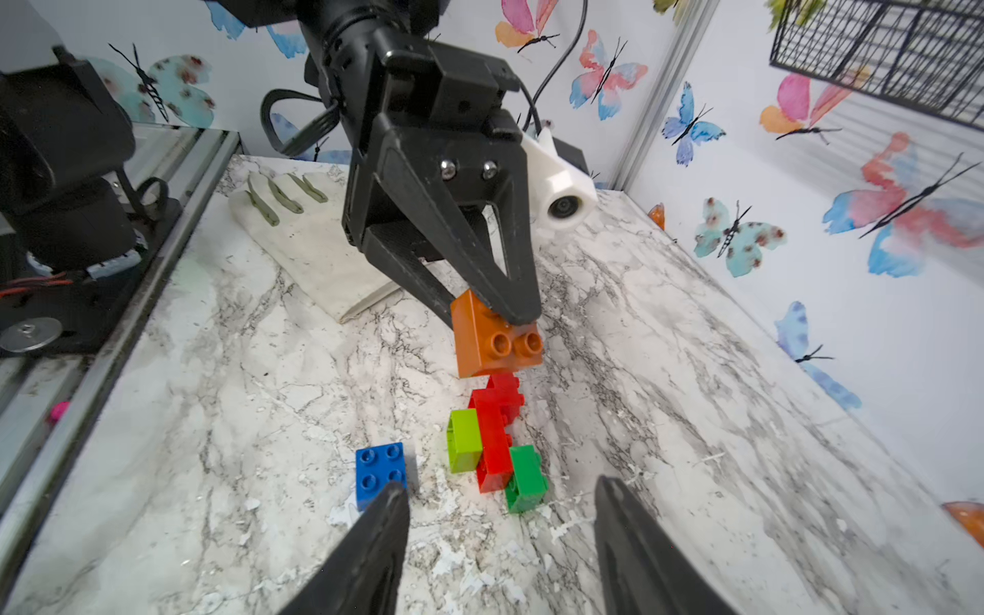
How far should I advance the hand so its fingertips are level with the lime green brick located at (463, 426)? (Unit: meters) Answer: 0.126 meters.
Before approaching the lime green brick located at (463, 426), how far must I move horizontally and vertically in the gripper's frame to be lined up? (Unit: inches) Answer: 1.0 inches to the left, then 3.9 inches down.
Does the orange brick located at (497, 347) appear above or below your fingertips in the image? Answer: Above.
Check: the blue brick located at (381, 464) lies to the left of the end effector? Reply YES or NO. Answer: YES.
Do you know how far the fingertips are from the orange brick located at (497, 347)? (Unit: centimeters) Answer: 5.0 centimeters.
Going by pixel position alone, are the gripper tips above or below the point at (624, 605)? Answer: Above.
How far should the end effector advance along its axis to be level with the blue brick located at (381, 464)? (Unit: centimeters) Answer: 10.0 centimeters.
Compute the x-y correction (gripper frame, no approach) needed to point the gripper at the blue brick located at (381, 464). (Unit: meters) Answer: 0.078 meters to the left, then 0.106 meters down.
